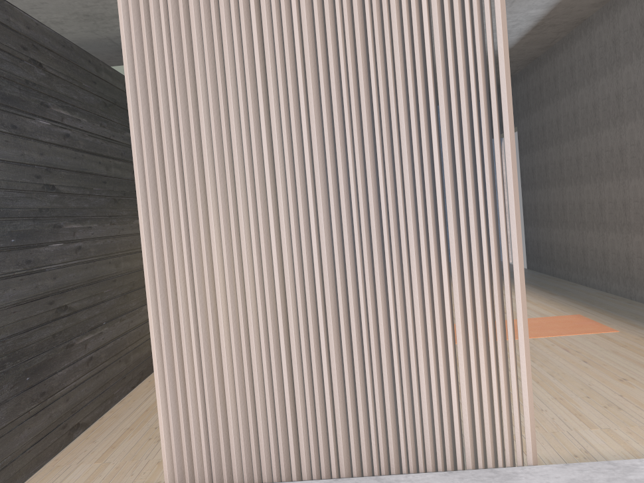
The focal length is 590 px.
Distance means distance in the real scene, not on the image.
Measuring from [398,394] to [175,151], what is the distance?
968 millimetres

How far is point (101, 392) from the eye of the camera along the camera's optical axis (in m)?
3.37

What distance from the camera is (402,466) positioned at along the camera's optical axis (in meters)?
1.75

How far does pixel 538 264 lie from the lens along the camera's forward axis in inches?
317

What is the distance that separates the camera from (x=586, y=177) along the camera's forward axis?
6.26 m

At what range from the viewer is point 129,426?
314cm

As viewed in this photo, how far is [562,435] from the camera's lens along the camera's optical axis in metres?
2.55

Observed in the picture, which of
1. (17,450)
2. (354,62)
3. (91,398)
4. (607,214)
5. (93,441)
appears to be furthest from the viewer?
(607,214)

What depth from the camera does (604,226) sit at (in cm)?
594

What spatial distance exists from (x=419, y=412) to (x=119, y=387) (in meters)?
2.46

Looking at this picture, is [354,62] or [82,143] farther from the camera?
[82,143]

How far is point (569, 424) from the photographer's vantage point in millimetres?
2664

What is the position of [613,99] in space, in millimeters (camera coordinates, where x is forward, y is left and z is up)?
(5530, -2724, 1323)

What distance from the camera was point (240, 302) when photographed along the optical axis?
5.71 feet

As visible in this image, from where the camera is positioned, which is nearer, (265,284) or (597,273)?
(265,284)

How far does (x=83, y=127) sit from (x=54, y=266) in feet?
3.04

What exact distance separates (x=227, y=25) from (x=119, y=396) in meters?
2.66

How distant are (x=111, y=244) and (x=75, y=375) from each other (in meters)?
0.92

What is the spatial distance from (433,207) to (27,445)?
2.07 meters

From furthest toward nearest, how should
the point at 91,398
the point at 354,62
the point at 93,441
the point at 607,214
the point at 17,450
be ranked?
the point at 607,214 > the point at 91,398 > the point at 93,441 > the point at 17,450 > the point at 354,62

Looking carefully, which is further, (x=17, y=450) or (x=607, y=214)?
(x=607, y=214)

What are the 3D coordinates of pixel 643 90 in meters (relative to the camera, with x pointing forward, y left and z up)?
(4.98, -2.71, 1.27)

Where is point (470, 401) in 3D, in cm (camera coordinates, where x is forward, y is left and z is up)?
(176, -44, -48)
